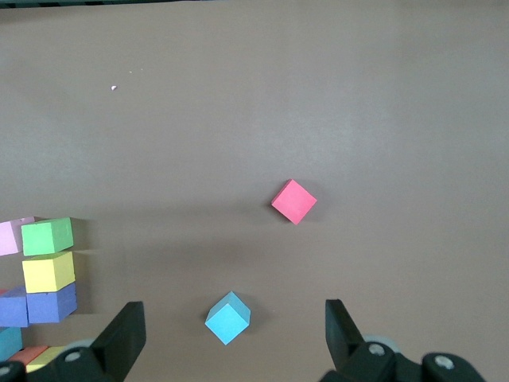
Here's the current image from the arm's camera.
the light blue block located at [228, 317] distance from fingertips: 17.6 in
